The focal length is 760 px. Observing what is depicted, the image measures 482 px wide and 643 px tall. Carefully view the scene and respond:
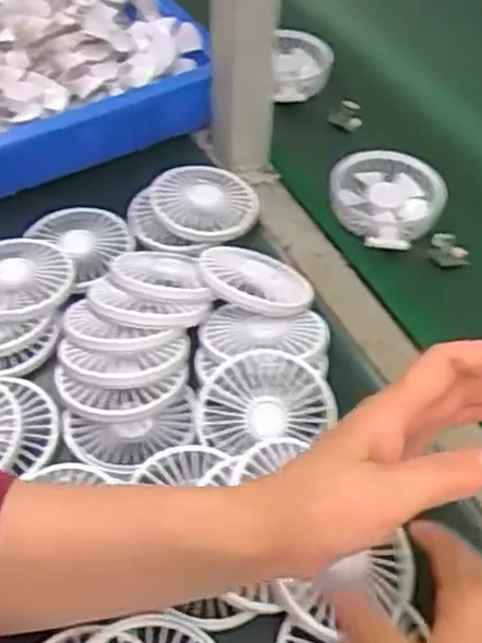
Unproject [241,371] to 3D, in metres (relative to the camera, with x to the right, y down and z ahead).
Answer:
(0.000, 0.032, 0.503)

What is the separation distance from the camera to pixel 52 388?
0.539 m

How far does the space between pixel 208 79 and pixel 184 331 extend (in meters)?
0.250

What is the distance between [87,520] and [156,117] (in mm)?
394

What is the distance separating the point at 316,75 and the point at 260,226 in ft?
0.683

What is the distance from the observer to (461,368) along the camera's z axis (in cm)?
36.3

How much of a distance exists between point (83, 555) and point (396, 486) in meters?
0.152

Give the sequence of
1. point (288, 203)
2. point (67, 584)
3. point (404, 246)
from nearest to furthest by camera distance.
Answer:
point (67, 584), point (404, 246), point (288, 203)

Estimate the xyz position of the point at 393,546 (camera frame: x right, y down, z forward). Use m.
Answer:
(0.086, 0.127, 0.435)

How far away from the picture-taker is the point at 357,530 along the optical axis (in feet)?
1.084

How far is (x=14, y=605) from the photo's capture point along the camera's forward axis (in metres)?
0.385

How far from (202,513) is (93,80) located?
1.453 ft

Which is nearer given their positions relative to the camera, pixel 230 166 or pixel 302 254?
pixel 302 254

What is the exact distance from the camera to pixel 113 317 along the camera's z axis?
0.525 metres

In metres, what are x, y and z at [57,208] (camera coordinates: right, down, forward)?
(-0.157, -0.097, 0.639)

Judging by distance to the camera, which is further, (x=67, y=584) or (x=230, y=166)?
(x=230, y=166)

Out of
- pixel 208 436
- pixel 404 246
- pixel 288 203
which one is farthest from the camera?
pixel 288 203

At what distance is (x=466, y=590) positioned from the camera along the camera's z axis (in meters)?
0.360

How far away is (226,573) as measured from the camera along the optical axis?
357 mm

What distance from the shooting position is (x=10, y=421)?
501 mm

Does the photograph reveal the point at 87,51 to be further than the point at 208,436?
Yes

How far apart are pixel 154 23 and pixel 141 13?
44mm

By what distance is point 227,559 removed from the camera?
0.349 m
